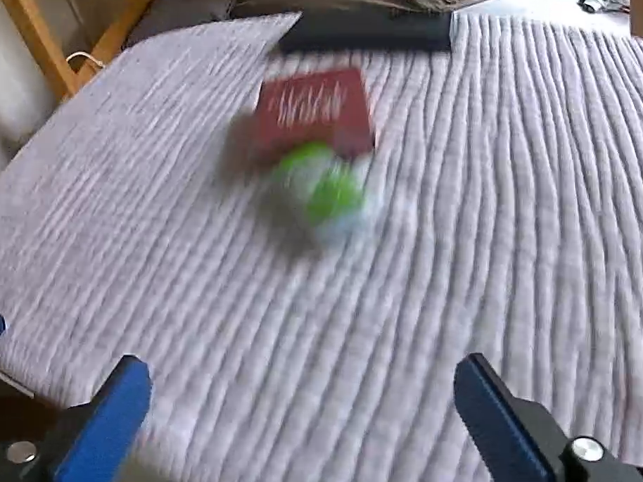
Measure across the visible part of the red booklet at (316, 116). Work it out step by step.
Physical span ≈ 7.1 cm
Opposite edges: (254, 125), (368, 109)
Span in pixels = √((368 - 254)² + (125 - 109)²) = 115 px
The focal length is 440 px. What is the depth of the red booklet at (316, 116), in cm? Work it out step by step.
Distance from the camera = focal length · physical span / span in pixels = 440 · 7.1 / 115 = 27.2 cm
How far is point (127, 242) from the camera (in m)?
0.25
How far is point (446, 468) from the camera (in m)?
0.14
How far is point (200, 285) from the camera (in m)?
0.22
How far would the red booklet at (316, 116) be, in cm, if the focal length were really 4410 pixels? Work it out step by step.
Distance from the camera = focal length · physical span / span in pixels = 4410 · 7.1 / 115 = 272.3 cm
